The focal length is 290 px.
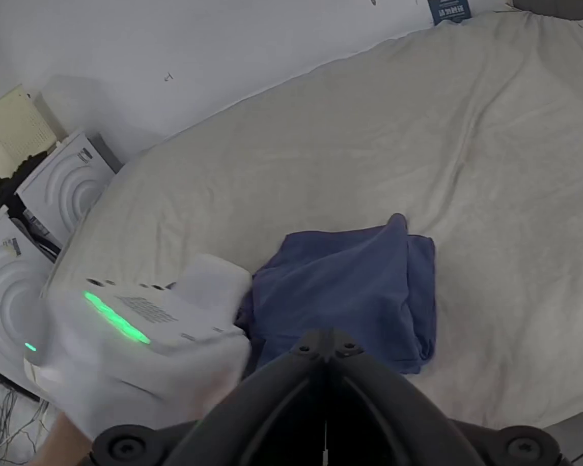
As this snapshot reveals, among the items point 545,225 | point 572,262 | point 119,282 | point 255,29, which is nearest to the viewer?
point 572,262

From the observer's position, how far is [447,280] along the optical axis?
0.255 meters

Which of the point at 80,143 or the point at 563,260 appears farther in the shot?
the point at 80,143

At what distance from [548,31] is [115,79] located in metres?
1.808

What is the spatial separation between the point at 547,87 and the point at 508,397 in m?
0.505

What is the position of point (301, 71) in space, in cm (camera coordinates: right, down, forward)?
(2.8, -64.6, 104.1)

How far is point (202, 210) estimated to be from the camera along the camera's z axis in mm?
571

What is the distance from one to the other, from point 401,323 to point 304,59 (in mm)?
1185

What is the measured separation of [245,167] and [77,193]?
1.168 metres

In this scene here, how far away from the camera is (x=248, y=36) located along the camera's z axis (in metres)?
1.031

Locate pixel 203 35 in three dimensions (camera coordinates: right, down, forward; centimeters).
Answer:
(-40.9, -84.6, 103.5)

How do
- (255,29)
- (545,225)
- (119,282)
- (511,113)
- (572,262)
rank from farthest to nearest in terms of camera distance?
(255,29) → (119,282) → (511,113) → (545,225) → (572,262)

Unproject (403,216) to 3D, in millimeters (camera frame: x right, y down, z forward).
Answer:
(132, -18, 323)

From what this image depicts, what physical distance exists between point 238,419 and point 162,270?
0.500 meters

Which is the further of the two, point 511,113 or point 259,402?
point 511,113

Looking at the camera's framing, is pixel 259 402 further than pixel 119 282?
No

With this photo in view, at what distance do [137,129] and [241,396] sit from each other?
67.32 inches

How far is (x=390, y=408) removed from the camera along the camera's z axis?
0.061m

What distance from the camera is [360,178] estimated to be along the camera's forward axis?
0.413 meters

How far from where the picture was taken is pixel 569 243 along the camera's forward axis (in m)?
0.196

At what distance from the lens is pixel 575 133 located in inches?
10.03

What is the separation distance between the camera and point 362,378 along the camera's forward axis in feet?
0.246

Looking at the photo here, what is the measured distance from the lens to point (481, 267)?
9.52 inches
